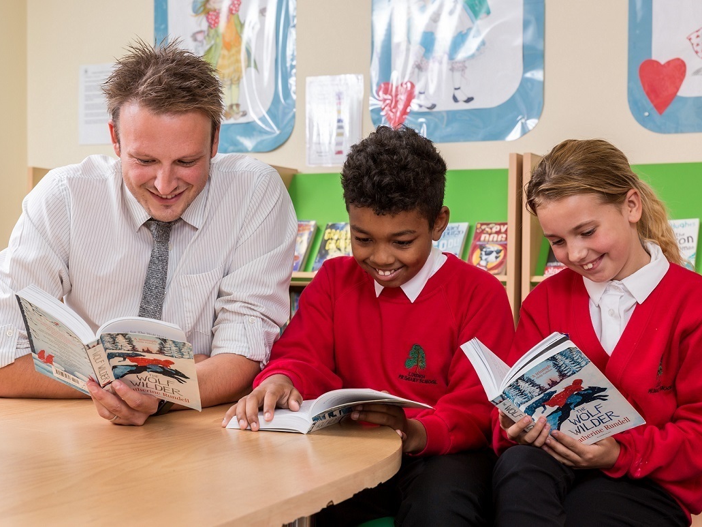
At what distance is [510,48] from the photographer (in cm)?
311

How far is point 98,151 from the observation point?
3.88m

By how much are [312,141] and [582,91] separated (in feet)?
3.83

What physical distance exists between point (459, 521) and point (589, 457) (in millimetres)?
265

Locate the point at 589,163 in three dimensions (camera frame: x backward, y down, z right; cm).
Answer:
(-161, -21, 50)

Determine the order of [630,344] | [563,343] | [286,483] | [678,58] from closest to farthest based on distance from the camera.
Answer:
[286,483] < [563,343] < [630,344] < [678,58]

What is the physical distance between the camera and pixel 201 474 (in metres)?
1.05

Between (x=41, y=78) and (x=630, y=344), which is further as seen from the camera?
(x=41, y=78)

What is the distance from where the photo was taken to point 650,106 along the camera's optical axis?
2934 mm

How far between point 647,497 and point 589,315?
0.38m

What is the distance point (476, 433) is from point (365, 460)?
1.59ft

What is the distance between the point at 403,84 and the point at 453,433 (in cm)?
207

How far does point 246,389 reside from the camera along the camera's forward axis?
167 cm

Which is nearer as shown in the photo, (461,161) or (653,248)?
(653,248)

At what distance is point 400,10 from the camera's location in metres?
3.30

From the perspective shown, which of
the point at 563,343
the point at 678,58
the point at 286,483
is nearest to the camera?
the point at 286,483

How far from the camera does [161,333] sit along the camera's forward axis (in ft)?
4.07

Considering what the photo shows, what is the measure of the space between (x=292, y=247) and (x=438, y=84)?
1.60m

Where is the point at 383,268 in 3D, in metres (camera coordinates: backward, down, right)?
(-1.69, 0.01, 0.07)

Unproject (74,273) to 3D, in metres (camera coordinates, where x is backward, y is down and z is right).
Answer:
(-1.75, 0.02, -0.63)

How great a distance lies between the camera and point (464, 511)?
138 centimetres

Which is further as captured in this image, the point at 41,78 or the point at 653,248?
the point at 41,78

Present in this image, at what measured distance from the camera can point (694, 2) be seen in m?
2.87
